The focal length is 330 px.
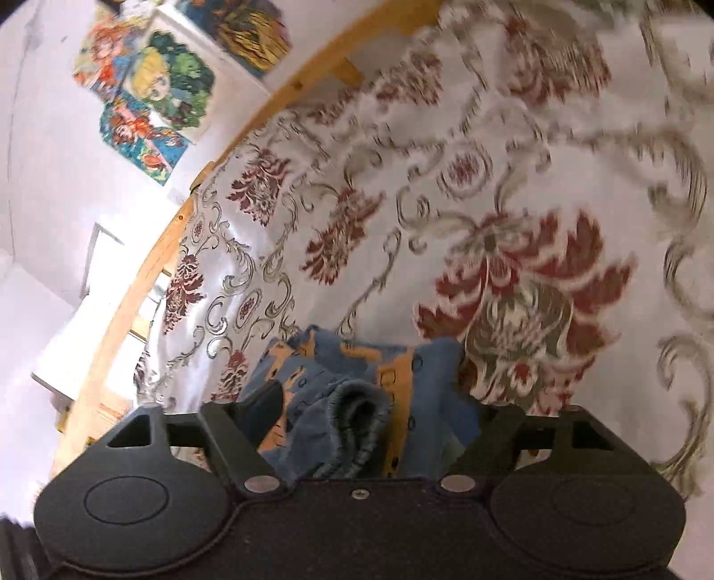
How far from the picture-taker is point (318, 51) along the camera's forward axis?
65.5cm

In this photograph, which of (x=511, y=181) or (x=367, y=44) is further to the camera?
(x=367, y=44)

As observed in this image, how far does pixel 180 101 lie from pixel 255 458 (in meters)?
1.095

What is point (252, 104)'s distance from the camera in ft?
2.570

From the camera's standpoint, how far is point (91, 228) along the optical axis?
121.1 centimetres

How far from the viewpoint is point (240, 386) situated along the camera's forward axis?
0.445 meters

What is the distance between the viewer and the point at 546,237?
195mm

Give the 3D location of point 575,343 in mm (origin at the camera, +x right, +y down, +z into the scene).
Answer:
(123, 21, 162)

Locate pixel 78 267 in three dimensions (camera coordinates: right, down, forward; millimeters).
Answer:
(-1698, -241, 1465)

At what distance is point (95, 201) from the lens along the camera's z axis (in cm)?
108.3

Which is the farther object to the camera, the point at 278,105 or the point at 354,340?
the point at 278,105

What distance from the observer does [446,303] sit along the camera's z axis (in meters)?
0.249

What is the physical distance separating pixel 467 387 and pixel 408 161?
34.6 centimetres

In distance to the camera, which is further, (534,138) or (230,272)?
(230,272)

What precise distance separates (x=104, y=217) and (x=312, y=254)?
1325mm

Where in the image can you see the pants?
[357,393]

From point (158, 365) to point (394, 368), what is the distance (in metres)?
0.494

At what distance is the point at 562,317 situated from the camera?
0.178 metres
